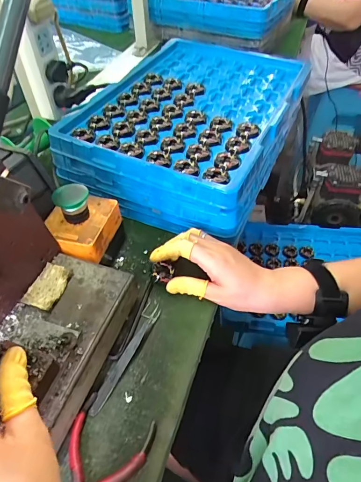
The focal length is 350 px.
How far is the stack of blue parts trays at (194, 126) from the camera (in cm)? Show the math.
Opposite edges: (61, 118), (264, 187)
True size across the line of sight ≈ 34.0 cm
Size in pixels = √((264 - 61)² + (187 - 118)²) = 214 px
Distance = focal length · true size / size in pixels = 350 · 34.0 / 214 = 55.6 cm
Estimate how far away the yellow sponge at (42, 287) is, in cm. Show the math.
Opposite edges: (63, 266), (34, 307)
True size across the line of sight ≈ 5.1 cm
Size in pixels = √((63 - 34)² + (307 - 266)²) = 50 px
Distance = focal length · true size / size in pixels = 350 · 5.1 / 50 = 35.7 cm
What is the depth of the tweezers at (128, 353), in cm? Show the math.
Opposite edges: (156, 304), (90, 415)
True size across the line of sight ≈ 13.3 cm
Size in pixels = √((156 - 90)² + (415 - 304)²) = 129 px
Distance = focal length · true size / size in pixels = 350 · 13.3 / 129 = 36.1 cm
